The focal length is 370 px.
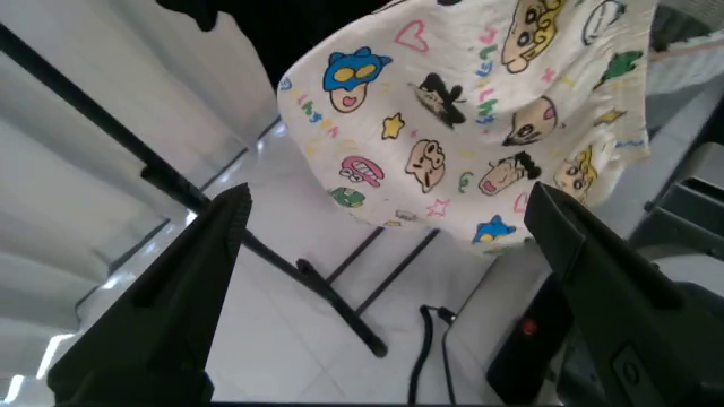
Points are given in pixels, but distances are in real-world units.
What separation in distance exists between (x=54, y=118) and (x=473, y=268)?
1285mm

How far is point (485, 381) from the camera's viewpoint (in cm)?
70.1

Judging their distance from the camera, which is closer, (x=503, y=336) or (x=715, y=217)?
(x=715, y=217)

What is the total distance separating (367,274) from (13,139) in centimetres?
107.4

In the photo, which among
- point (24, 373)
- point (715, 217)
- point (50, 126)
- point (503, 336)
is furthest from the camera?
point (24, 373)

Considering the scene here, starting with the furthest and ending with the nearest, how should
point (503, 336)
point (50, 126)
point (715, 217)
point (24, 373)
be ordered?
point (24, 373)
point (50, 126)
point (503, 336)
point (715, 217)

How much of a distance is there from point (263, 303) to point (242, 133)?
699 millimetres

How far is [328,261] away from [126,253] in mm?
875

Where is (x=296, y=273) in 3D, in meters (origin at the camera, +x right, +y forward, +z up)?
(-0.150, 0.875, -0.165)

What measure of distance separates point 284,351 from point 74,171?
0.884 meters

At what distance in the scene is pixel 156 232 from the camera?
1.496m

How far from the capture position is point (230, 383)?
1113 millimetres

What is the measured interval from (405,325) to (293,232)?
20.37 inches

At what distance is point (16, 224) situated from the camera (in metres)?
1.131

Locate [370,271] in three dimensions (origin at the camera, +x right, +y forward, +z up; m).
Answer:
(0.033, 1.158, -0.214)

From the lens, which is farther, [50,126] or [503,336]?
[50,126]

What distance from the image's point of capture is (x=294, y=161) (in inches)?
58.57

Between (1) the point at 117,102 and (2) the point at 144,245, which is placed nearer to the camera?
(1) the point at 117,102

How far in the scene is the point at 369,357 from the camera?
103.5cm

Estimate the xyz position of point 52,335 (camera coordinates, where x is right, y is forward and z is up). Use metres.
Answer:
(-1.131, 1.327, -0.484)

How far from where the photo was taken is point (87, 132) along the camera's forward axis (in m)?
1.121

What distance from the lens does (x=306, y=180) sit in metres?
1.424

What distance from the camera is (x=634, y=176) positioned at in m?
1.006
